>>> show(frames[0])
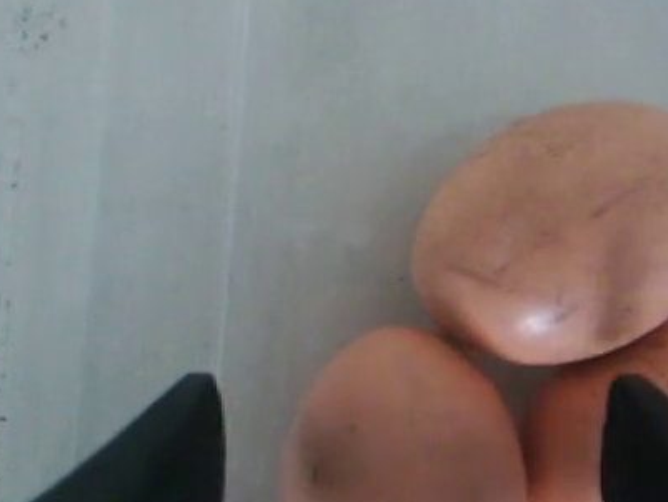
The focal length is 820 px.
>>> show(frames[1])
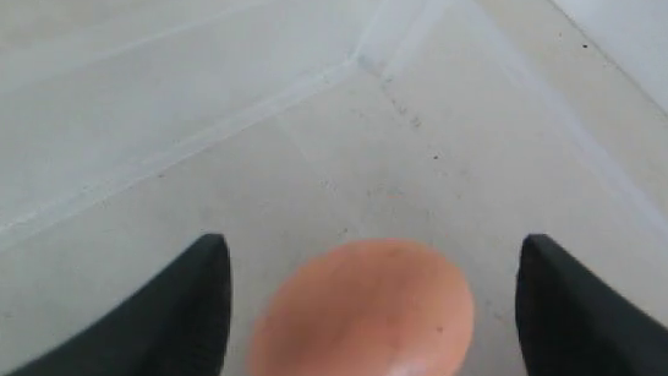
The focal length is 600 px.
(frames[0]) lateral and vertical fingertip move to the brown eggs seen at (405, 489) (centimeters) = left: 0.3 and down: 0.8
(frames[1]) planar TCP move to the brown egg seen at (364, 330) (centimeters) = left: 0.4 and down: 2.3
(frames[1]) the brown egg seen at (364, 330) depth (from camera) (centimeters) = 13.9
